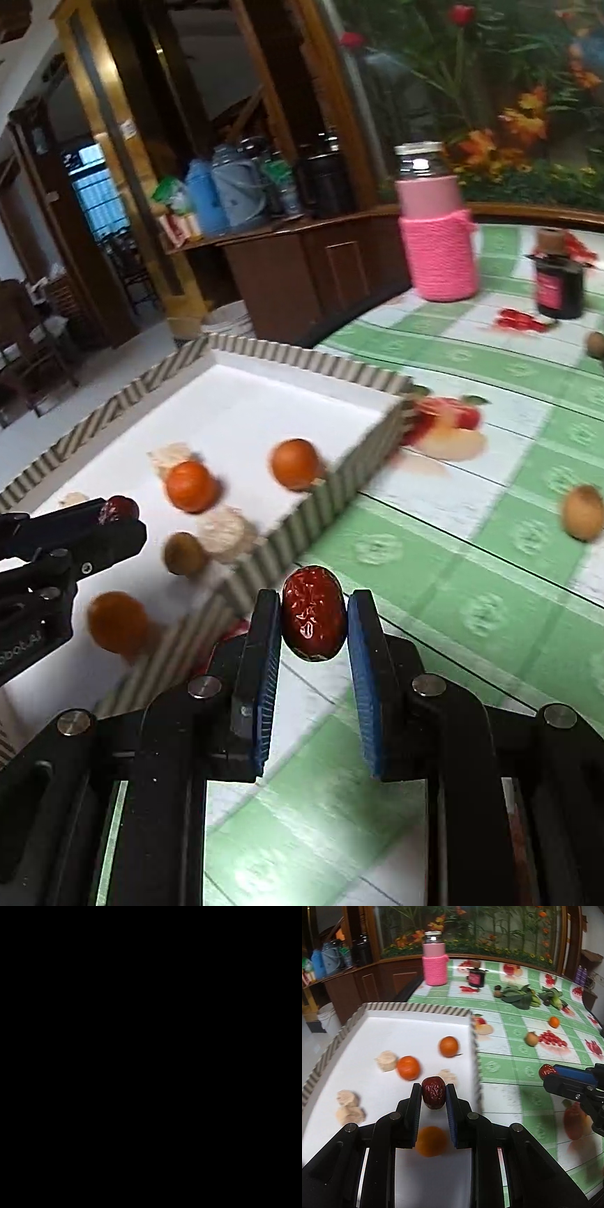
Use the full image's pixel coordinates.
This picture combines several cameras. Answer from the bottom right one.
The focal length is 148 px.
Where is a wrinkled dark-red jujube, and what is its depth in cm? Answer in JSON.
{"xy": [433, 1092], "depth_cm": 11.1}
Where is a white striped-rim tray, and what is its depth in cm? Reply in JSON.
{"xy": [415, 1009], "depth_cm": 27.7}
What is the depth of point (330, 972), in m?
1.00
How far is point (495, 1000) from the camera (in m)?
0.37
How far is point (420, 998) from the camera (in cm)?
38.7
